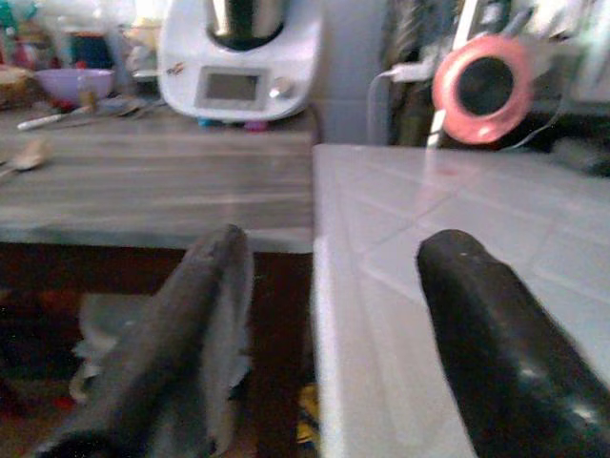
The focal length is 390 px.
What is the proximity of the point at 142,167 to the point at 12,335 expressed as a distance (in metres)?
0.700

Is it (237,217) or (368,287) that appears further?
(237,217)

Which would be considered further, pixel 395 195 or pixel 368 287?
pixel 395 195

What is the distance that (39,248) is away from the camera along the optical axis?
0.329 metres

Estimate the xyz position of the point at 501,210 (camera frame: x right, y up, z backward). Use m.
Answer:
(0.208, 0.016, -0.407)

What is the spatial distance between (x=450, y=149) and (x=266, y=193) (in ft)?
1.190

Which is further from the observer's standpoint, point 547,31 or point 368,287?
point 547,31

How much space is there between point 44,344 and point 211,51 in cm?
76.3

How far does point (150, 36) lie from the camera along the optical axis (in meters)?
0.828

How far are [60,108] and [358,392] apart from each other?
780 mm

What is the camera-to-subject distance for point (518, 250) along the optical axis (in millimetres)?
329

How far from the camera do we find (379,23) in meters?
0.783

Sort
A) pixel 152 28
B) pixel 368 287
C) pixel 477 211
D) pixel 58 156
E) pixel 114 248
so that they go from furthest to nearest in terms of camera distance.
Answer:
pixel 152 28
pixel 58 156
pixel 477 211
pixel 114 248
pixel 368 287

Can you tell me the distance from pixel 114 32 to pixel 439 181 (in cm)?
78.8

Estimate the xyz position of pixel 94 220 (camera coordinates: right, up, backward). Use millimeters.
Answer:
(-187, 4, -342)

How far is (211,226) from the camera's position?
338mm

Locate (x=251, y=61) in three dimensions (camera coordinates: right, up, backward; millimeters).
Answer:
(-93, 282, -663)

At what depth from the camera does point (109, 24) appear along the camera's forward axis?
847mm

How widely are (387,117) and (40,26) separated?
2.583ft

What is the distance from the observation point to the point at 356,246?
0.324m

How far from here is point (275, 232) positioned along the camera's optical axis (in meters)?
0.335

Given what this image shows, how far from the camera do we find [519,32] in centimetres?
60.3

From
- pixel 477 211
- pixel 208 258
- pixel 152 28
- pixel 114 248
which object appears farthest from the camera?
pixel 152 28
